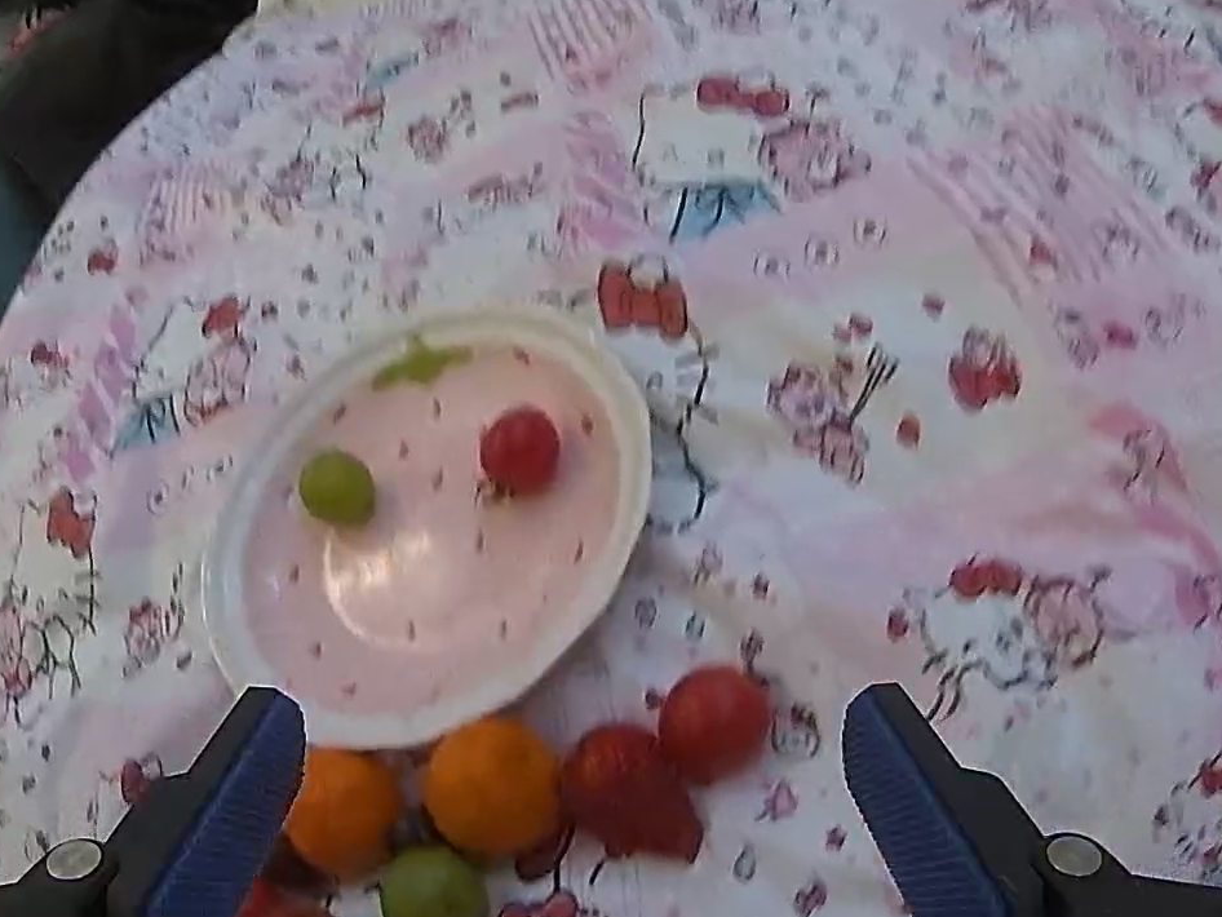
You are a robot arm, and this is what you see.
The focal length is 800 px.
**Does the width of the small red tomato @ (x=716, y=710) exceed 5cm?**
No

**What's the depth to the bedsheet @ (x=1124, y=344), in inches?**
Close to 8.9in.

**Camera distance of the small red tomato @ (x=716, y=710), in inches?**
8.5in, roughly.

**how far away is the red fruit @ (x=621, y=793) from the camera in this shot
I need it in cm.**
Looks like 20.9cm.

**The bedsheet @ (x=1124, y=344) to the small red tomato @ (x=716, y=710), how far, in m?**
I'd say 0.189m.

